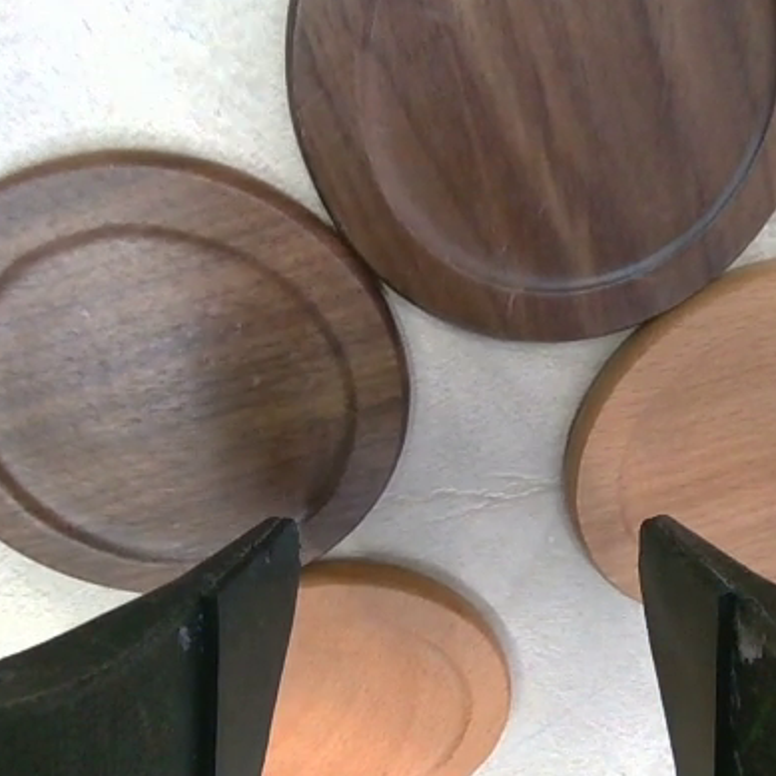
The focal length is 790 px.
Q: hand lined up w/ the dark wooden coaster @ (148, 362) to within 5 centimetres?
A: no
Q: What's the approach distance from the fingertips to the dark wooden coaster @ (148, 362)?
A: approximately 1.8 centimetres
